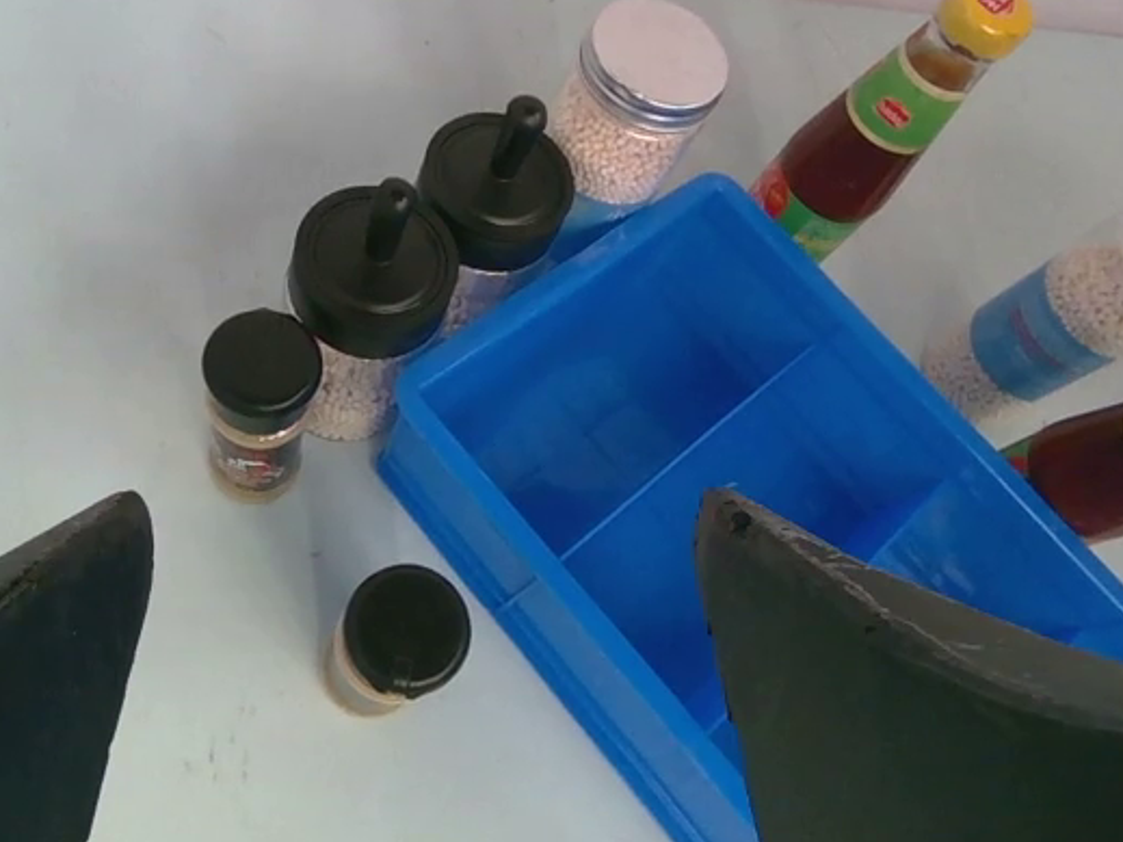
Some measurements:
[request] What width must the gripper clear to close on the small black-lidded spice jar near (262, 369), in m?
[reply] 0.034m.
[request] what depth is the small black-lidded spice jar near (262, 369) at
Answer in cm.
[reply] 31.9cm.
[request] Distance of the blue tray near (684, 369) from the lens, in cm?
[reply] 47.1cm.
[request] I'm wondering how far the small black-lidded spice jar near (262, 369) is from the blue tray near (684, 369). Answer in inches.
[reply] 9.5in.
